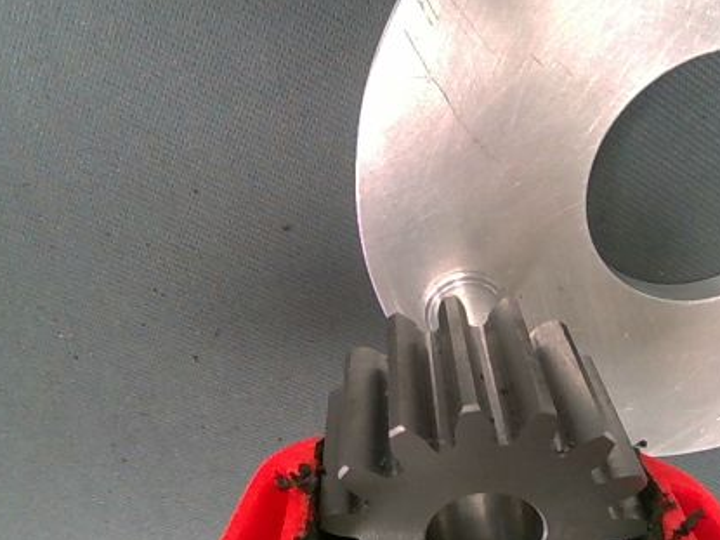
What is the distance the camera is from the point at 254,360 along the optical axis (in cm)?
15.3

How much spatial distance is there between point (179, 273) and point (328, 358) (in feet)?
0.122

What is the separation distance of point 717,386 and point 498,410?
98 mm

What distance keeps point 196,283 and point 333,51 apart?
0.181 ft

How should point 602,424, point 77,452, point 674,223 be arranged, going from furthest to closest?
point 77,452, point 674,223, point 602,424

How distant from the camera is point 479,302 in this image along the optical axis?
13.3 cm

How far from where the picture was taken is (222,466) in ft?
0.551

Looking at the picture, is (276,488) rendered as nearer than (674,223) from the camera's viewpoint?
Yes

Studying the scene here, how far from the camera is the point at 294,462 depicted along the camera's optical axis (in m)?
0.084

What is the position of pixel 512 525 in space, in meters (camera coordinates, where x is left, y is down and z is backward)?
(-0.020, 0.034, -0.088)

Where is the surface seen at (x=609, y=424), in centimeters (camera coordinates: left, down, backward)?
(-3.0, 1.9, -7.9)

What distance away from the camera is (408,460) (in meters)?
0.076

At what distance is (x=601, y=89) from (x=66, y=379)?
0.128 m

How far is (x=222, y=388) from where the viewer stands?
0.515ft

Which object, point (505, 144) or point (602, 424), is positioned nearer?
point (602, 424)

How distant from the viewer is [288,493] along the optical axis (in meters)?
0.080

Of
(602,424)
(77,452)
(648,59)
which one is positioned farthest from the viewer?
(77,452)

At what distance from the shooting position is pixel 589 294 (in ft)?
0.456

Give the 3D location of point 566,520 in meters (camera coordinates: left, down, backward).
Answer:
(-0.026, 0.031, -0.080)

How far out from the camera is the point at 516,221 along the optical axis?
132 millimetres

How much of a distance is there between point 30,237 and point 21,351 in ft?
0.093

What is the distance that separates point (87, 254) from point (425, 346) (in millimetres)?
81
